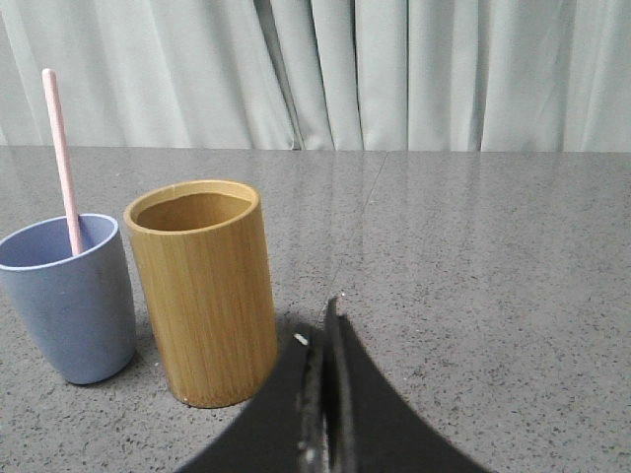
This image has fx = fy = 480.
The longest measurement of the bamboo cylinder is around 151 mm.
The bamboo cylinder is approximately 78 mm in width.
Comparing the bamboo cylinder and the chopstick, the more distant object is the chopstick.
The estimated distance from the blue cup seen at (68, 297) to the bamboo cylinder seen at (203, 290) is 93 mm.
